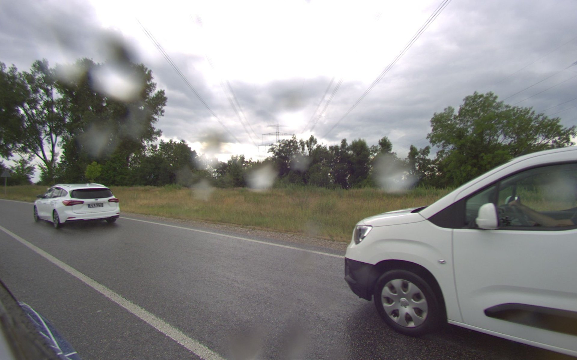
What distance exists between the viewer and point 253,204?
58.2ft

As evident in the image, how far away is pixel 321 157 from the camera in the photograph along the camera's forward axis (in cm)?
5444

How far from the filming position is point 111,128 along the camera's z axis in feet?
215

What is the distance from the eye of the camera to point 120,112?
70720mm

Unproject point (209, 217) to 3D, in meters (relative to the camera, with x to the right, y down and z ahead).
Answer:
(-3.33, 1.65, 13.30)

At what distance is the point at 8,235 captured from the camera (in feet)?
28.5

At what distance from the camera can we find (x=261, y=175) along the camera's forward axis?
59.7 metres

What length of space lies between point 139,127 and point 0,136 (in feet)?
144

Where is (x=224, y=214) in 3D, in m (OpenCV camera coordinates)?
(-2.56, 1.49, 12.85)

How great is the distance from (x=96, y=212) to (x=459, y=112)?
44.9 m

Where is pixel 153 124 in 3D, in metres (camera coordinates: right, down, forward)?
(-33.14, -13.63, 76.21)

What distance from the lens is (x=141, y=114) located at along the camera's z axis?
70.4m

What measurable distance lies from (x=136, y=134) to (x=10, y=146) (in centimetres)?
4016

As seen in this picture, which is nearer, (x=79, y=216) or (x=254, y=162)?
(x=79, y=216)

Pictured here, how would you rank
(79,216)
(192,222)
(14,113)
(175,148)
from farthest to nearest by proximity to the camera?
(14,113) > (175,148) > (192,222) > (79,216)

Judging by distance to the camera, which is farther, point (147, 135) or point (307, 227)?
point (147, 135)

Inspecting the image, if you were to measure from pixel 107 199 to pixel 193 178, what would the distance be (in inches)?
1886

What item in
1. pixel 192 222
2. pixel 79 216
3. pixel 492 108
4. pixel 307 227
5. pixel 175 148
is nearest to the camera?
pixel 79 216

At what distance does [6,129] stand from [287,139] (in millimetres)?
69849

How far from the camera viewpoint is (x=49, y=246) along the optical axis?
710 cm

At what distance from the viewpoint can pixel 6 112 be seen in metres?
68.8

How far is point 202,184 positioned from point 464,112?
139 feet

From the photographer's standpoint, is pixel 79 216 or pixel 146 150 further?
pixel 146 150
